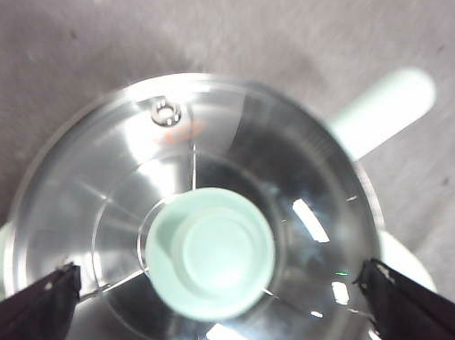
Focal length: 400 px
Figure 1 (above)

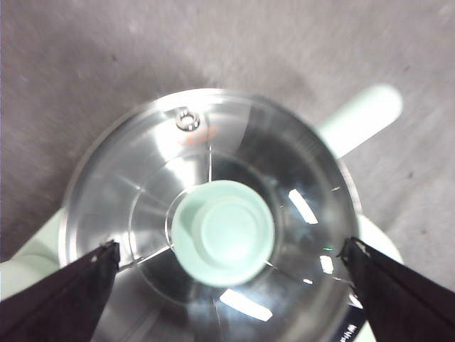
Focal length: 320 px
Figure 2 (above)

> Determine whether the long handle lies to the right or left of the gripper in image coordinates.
right
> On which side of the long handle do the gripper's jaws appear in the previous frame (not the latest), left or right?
left
